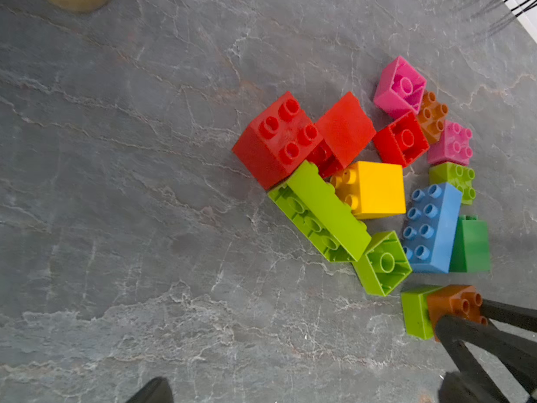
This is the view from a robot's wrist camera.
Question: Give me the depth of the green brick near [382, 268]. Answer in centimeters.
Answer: around 20 centimeters

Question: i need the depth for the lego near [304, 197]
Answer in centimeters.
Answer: around 17 centimeters

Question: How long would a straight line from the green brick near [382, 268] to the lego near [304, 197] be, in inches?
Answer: around 3 inches

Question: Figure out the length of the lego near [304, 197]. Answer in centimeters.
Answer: around 6 centimeters

